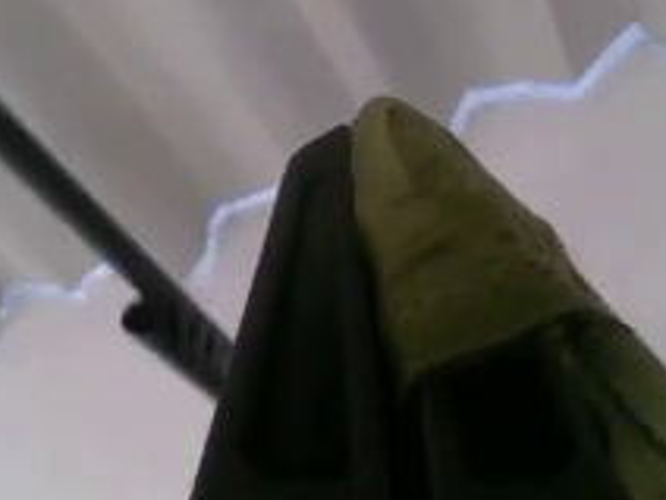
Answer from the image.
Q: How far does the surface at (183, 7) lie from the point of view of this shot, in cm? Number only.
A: 122.4
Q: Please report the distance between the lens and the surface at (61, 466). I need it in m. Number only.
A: 1.476
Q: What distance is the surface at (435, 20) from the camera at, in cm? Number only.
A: 134.9
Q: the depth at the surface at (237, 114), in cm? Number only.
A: 141.0
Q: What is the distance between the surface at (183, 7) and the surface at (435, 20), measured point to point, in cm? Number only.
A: 34.3
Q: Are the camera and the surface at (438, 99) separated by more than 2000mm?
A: no
